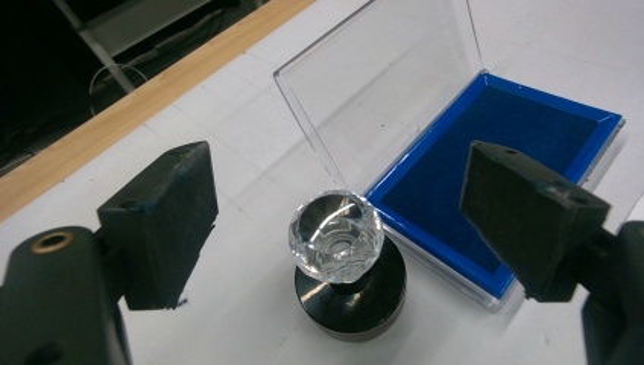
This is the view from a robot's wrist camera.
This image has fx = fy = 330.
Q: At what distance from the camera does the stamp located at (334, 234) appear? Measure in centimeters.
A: Approximately 11.6 centimeters.
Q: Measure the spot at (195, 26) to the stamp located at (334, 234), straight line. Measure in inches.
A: Approximately 78.1 inches.
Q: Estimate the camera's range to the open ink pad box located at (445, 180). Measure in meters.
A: Approximately 0.184 meters.
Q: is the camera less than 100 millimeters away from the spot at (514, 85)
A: No.
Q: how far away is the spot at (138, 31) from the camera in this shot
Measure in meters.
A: Approximately 1.417 meters.
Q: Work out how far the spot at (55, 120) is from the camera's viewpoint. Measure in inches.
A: Approximately 54.4 inches.
